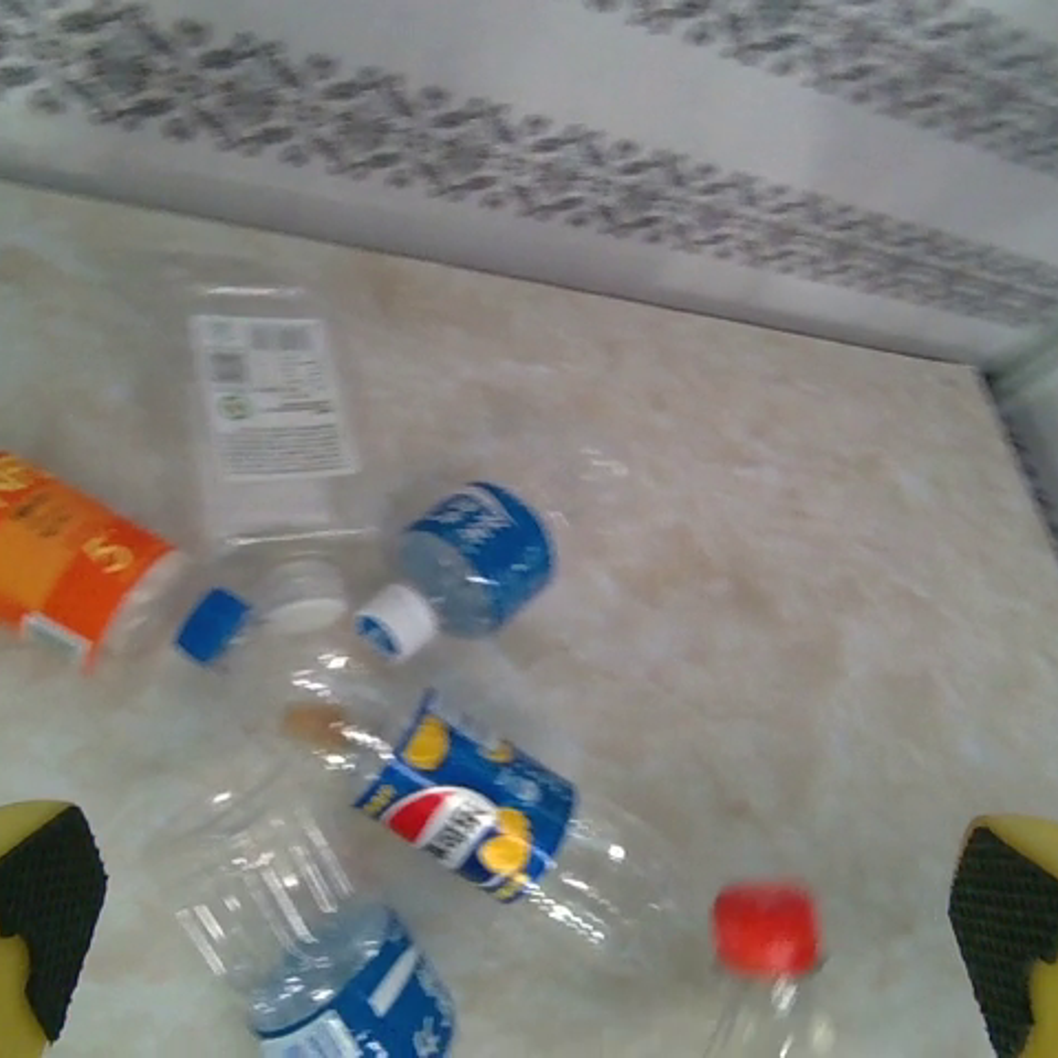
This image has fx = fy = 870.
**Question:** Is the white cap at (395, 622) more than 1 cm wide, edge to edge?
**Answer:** Yes.

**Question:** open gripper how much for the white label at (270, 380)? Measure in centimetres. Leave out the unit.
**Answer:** 6.0

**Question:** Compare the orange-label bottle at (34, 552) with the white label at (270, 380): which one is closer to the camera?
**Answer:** orange-label bottle

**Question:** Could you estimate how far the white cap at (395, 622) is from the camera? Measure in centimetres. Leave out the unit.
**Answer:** 37.1

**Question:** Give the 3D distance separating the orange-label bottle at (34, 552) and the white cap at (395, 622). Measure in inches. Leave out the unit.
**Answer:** 5.5

